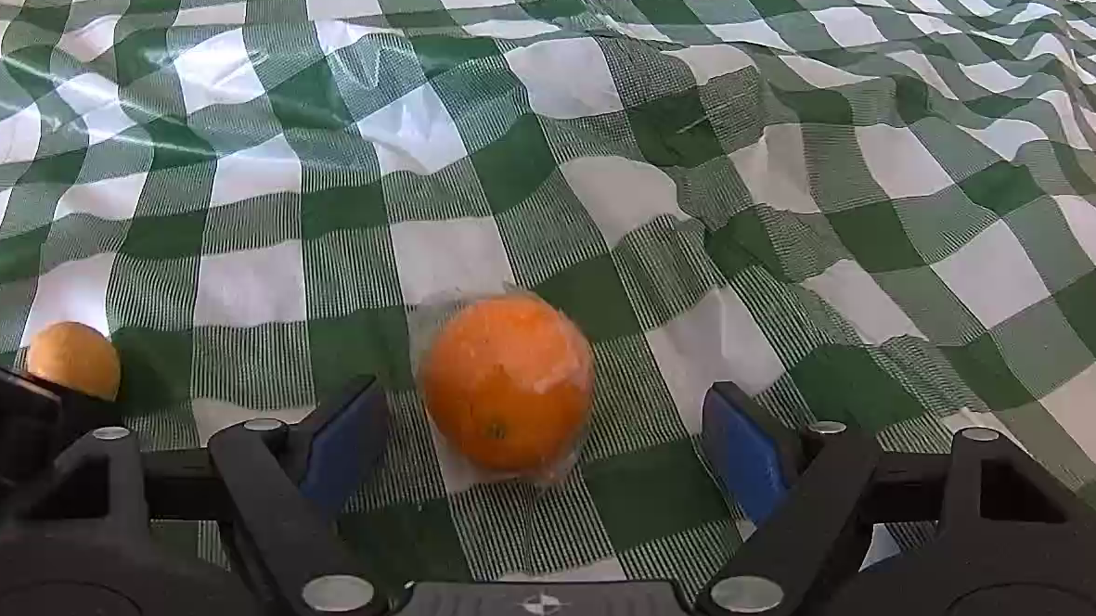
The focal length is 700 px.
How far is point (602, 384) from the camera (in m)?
0.160
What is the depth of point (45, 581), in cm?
4.9
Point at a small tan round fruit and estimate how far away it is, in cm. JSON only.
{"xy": [73, 354], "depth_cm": 13.8}
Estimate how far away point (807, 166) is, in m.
0.213
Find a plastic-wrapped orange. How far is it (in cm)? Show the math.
Pixel: (506, 371)
Endpoints: (449, 320), (573, 444)
Apparent span = √((573 − 449)² + (444 − 320)²) = 175 px
Actual span ≈ 3.8 cm
Depth = focal length × actual span ÷ apparent span = 700 × 3.8 ÷ 175 = 15.2 cm
